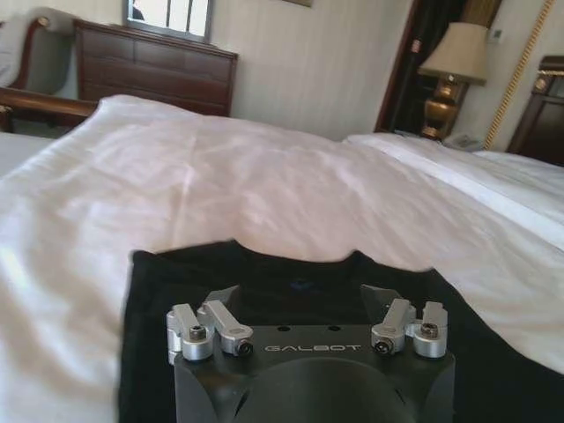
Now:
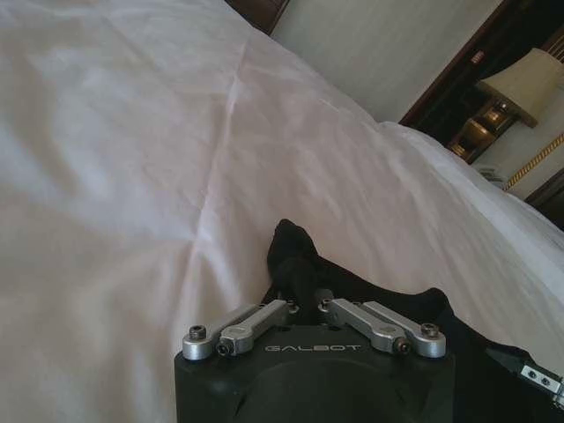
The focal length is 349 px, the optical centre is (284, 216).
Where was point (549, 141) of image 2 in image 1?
[504, 91]
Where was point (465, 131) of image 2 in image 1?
[428, 113]
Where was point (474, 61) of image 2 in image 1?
[414, 50]
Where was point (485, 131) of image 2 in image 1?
[444, 106]
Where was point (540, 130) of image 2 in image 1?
[493, 84]
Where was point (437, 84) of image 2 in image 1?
[392, 82]
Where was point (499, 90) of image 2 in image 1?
[438, 68]
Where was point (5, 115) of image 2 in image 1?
[56, 246]
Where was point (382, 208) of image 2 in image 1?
[320, 212]
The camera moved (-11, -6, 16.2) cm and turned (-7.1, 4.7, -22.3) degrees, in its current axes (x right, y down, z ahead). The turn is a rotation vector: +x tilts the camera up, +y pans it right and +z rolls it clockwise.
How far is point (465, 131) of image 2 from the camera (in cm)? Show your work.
Match in image 1: (428, 113)
Lens distortion: small
Without the rotation = (428, 113) rotated by (7.1, -4.7, 22.3) degrees = (437, 128)
Parallax in x = 437 − 465 = -28 px
Pixels from centre = 437 − 284 = 153 px
Depth = (focal length × move right − pixels from centre × move ahead) ÷ parallax = (349 × (-11) − 153 × 16.2) ÷ (-28) = (-3839 − 2478.6) ÷ (-28) = -6317.6 ÷ (-28) = 225.6 cm
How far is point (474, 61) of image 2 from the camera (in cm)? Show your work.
Match in image 1: (414, 50)
Lens distortion: small
Without the rotation = (414, 50) rotated by (7.1, -4.7, 22.3) degrees = (452, 61)
Parallax in x = 452 − 474 = -22 px
Pixels from centre = 452 − 284 = 168 px
Depth = (focal length × move right − pixels from centre × move ahead) ÷ parallax = (349 × (-11) − 168 × 16.2) ÷ (-22) = (-3839 − 2721.6) ÷ (-22) = -6560.6 ÷ (-22) = 298.2 cm
